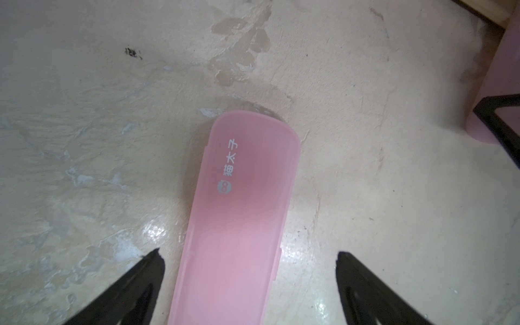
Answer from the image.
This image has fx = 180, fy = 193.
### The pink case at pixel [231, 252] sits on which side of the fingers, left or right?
left

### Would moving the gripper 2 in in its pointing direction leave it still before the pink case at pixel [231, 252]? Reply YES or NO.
NO

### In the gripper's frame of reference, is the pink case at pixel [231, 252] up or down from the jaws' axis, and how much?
down by 1.4 in

